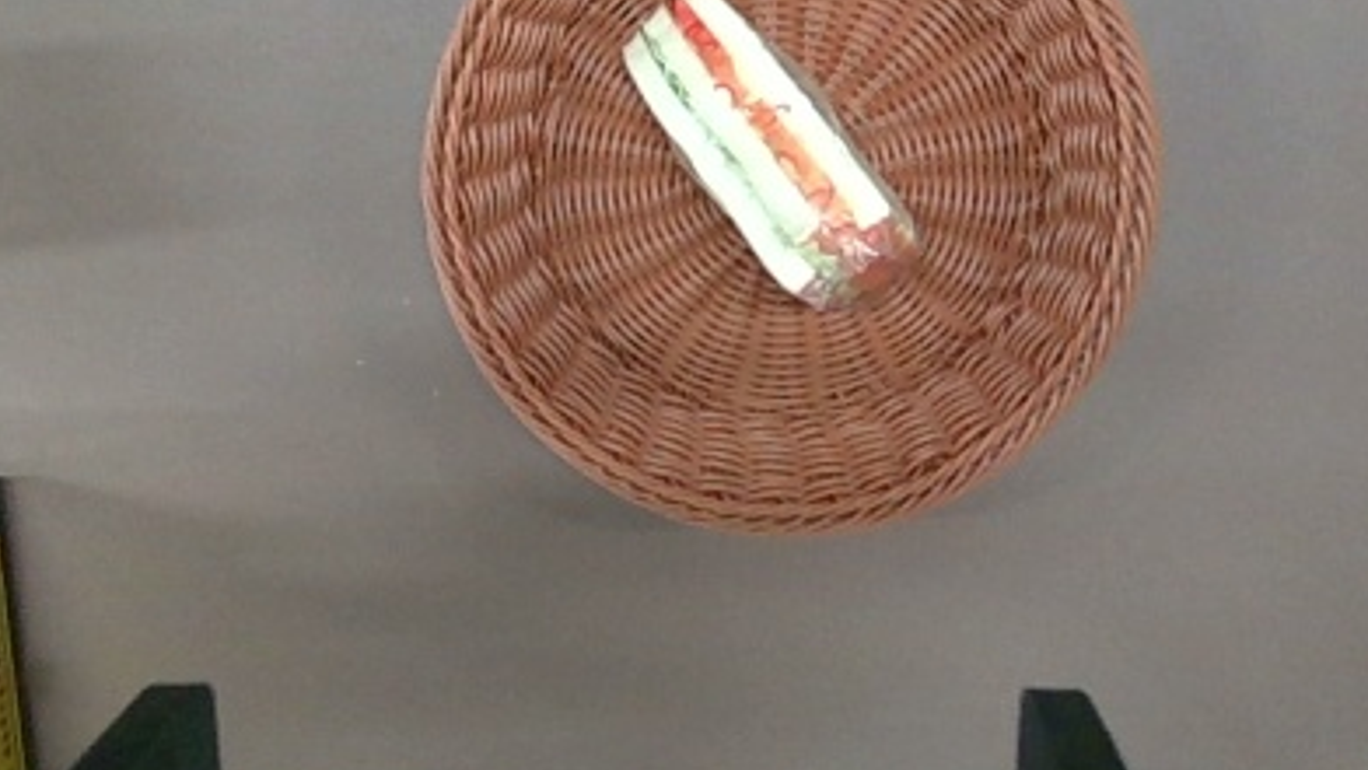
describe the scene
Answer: A round brown woven basket sits on a plain grey surface, cut off by the top of the frame, with a wrapped sandwich-like item lying in it. Two dark gripper fingers show at the bottom edge, spread apart. A strip of something yellowish is just visible at the lower left edge.
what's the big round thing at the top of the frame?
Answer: a brown wicker basket
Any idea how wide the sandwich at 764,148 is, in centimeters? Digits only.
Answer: 5.1
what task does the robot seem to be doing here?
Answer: Looks like it's either placing a wrapped food item in a container or about to pick it up.
